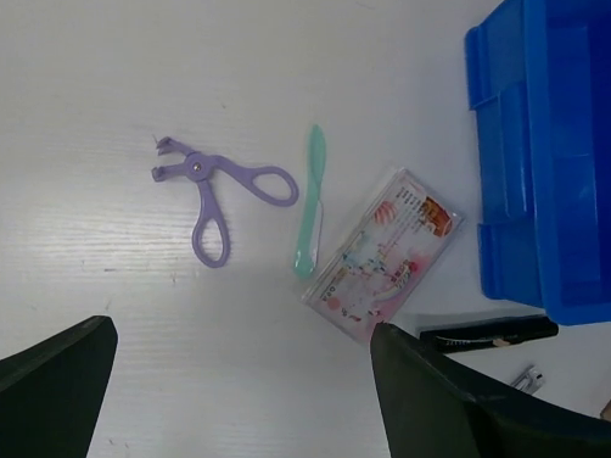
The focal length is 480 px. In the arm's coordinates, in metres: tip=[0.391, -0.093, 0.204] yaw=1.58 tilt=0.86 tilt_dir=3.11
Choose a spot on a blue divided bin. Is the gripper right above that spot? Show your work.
Blue divided bin: pixel (558, 59)
Where the gripper would land: (240, 292)
Gap right in the picture ≈ 0.222 m
Gap up in the picture ≈ 0.165 m
Picture right, in the arm's axes = (cos(yaw), sin(yaw)) = (cos(1.58), sin(1.58)) = (-0.009, 1.000)
Picture up, in the arm's axes = (-sin(yaw), cos(yaw)) = (-1.000, -0.009)
Move = gap right · picture right + gap up · picture up = 0.222 · (-0.009, 1.000) + 0.165 · (-1.000, -0.009) = (-0.167, 0.221) m
New position = tip + move = (0.391, -0.093) + (-0.167, 0.221) = (0.224, 0.128) m
Distance to move = √((-0.167)² + 0.221²) = 0.277 m
Lined up (within 0.02 m)? 0.277 ≥ 0.02, so no
